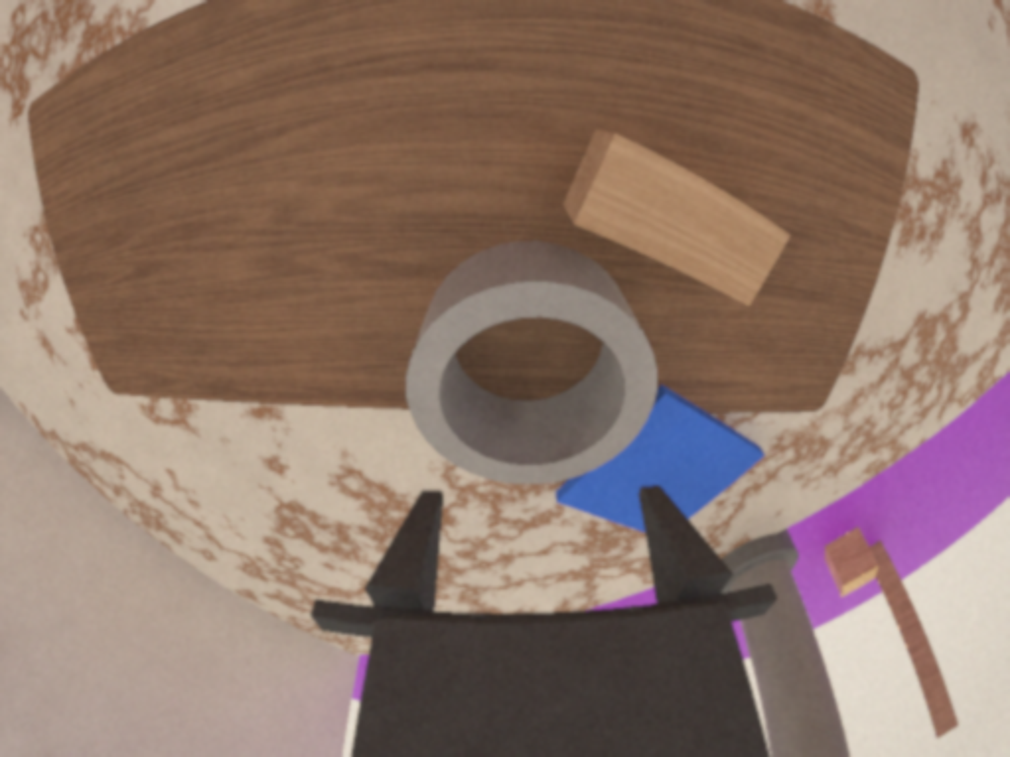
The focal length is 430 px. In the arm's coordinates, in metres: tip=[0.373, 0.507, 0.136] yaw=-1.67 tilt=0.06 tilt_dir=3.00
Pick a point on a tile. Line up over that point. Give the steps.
Tile: at (669, 460)
Going straight down, the gripper lands at: (530, 336)
Error right in the image: about 0.089 m
Error up in the image: about -0.082 m
Image right, in the arm's axes = (cos(yaw), sin(yaw)) = (cos(-1.67), sin(-1.67)) = (-0.099, -0.995)
Image up, in the arm's axes = (-sin(yaw), cos(yaw)) = (0.995, -0.099)
Move = error right * image right + error up * image up = 0.089 * (-0.099, -0.995) + (-0.082) * (0.995, -0.099) = (-0.090, -0.080) m
New position = tip + move = (0.373, 0.507) + (-0.090, -0.080) = (0.283, 0.427) m
Distance to move = sqrt((-0.090)^2 + (-0.080)^2) = 0.120 m
Lined up before moving (within 0.02 m)? 0.120 >= 0.02, so no
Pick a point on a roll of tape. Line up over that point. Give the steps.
Roll of tape: at (545, 424)
Going straight down, the gripper lands at: (530, 336)
Error right in the image: about 0.007 m
Error up in the image: about -0.040 m
Image right, in the arm's axes = (cos(yaw), sin(yaw)) = (cos(-1.67), sin(-1.67)) = (-0.099, -0.995)
Image up, in the arm's axes = (-sin(yaw), cos(yaw)) = (0.995, -0.099)
Move = error right * image right + error up * image up = 0.007 * (-0.099, -0.995) + (-0.040) * (0.995, -0.099) = (-0.040, -0.003) m
New position = tip + move = (0.373, 0.507) + (-0.040, -0.003) = (0.333, 0.504) m
Distance to move = sqrt((-0.040)^2 + (-0.003)^2) = 0.040 m
Lined up before moving (within 0.02 m)? 0.040 >= 0.02, so no
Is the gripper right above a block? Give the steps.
Block: at (673, 215)
Going straight down, the gripper lands at: (530, 336)
Error right in the image: about 0.050 m
Error up in the image: about 0.071 m
Image right, in the arm's axes = (cos(yaw), sin(yaw)) = (cos(-1.67), sin(-1.67)) = (-0.099, -0.995)
Image up, in the arm's axes = (-sin(yaw), cos(yaw)) = (0.995, -0.099)
Move = error right * image right + error up * image up = 0.050 * (-0.099, -0.995) + 0.071 * (0.995, -0.099) = (0.066, -0.057) m
New position = tip + move = (0.373, 0.507) + (0.066, -0.057) = (0.439, 0.450) m
Distance to move = sqrt(0.066^2 + (-0.057)^2) = 0.087 m
Lined up (within 0.02 m)? 0.087 >= 0.02, so no
